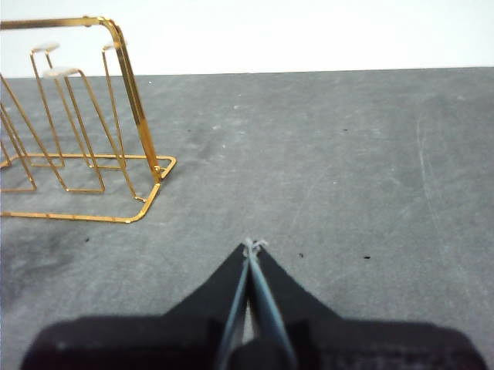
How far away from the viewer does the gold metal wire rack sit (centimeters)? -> About 44.4 centimetres.
